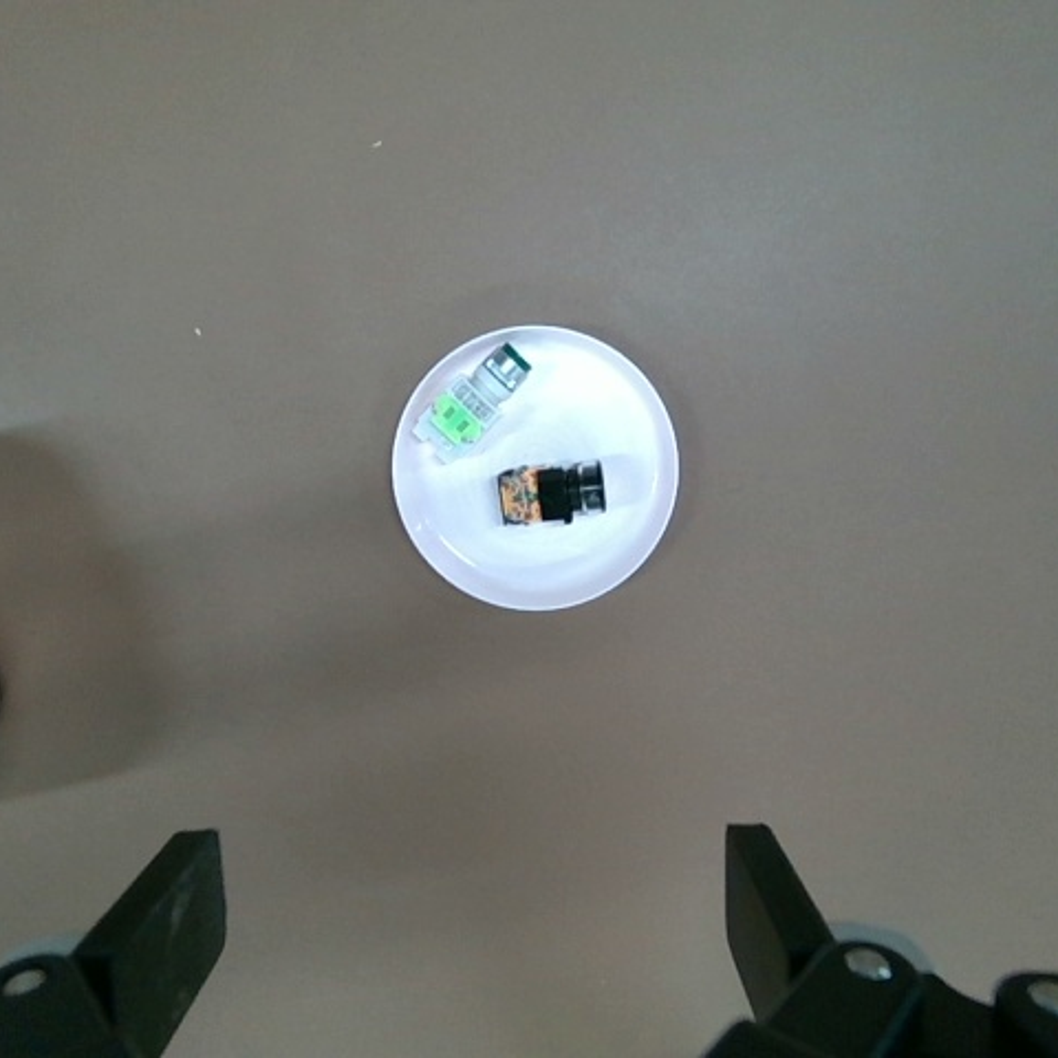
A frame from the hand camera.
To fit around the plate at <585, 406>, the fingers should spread 18 centimeters.
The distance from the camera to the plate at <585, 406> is 55 centimeters.
